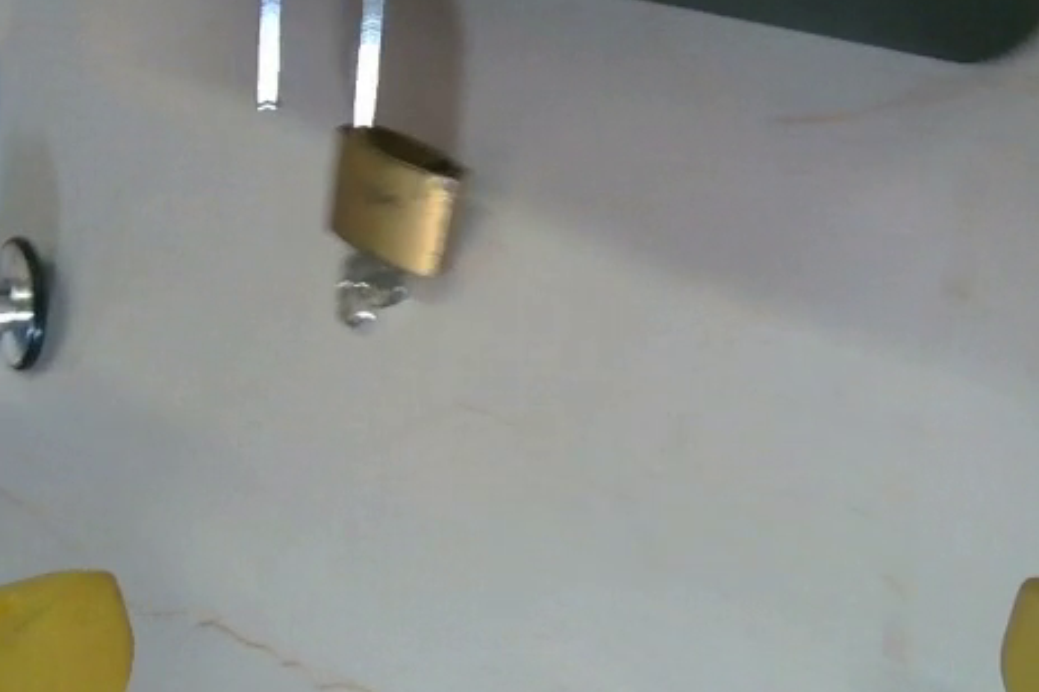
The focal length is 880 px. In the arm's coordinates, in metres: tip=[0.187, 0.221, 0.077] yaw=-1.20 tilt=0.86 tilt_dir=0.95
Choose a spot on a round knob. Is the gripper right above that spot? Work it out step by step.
Round knob: pixel (12, 312)
Where the gripper would land: (780, 578)
Error right in the picture ~ -0.255 m
Error up in the picture ~ 0.073 m
Picture right, in the arm's axes = (cos(yaw), sin(yaw)) = (cos(-1.20), sin(-1.20)) = (0.362, -0.932)
Picture up, in the arm's axes = (-sin(yaw), cos(yaw)) = (0.932, 0.362)
Move = error right * picture right + error up * picture up = -0.255 * (0.362, -0.932) + 0.073 * (0.932, 0.362) = (-0.024, 0.264) m
Target = tip + move = (0.187, 0.221) + (-0.024, 0.264) = (0.163, 0.485) m
Distance to move = sqrt((-0.024)**2 + 0.264**2) = 0.265 m
Lined up (within 0.02 m)? 0.265 >= 0.02, so no
